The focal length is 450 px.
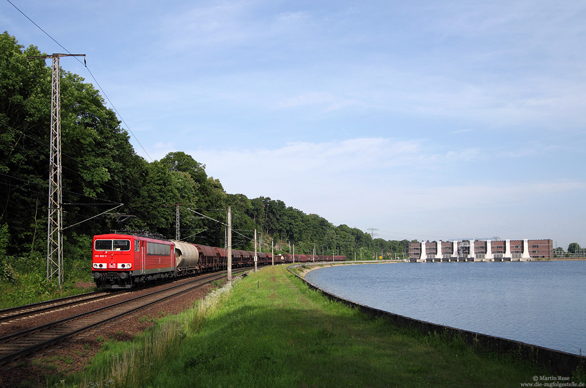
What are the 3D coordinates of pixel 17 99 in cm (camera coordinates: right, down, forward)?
(-2229, -766, 3603)

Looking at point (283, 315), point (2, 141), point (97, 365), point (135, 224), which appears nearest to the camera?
point (97, 365)

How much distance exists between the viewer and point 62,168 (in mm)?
42281

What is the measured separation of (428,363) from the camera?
1091cm

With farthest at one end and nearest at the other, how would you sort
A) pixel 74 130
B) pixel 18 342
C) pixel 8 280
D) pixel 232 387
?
pixel 74 130 > pixel 8 280 > pixel 18 342 > pixel 232 387

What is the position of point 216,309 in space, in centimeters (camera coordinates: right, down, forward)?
(-371, 559, 2150)

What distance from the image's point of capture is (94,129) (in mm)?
46188

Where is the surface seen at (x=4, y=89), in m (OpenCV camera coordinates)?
(-23.56, -8.54, 36.38)

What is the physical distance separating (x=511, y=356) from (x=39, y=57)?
3039cm

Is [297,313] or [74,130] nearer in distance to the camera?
[297,313]

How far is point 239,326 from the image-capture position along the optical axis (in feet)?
54.2

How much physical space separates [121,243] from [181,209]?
44927 mm

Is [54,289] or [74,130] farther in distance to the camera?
[74,130]

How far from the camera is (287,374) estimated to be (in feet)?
32.7

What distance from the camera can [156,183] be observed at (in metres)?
67.5

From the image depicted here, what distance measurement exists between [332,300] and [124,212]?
40875 mm

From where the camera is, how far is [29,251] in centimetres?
3772

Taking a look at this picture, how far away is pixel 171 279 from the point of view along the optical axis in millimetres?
44969

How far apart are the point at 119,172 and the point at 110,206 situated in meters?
4.52

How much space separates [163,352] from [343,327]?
697cm

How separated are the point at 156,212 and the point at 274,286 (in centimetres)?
3194

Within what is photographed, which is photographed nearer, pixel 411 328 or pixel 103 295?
pixel 411 328

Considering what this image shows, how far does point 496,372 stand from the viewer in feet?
32.6
